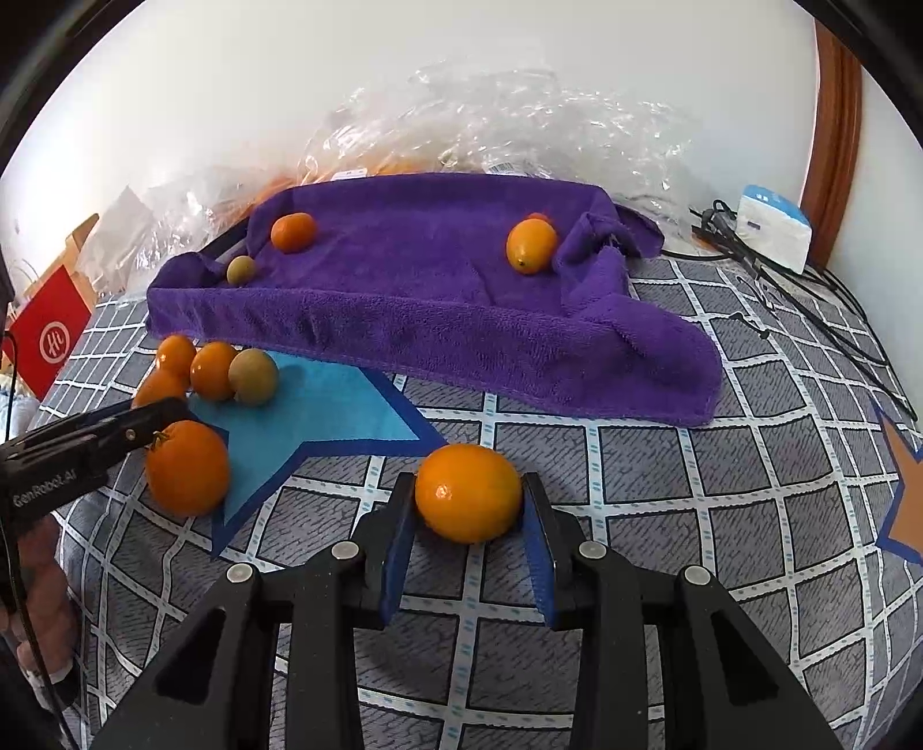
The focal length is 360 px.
* **the orange depth from viewpoint:** 0.099 m
* **the orange physical width:** 0.033 m
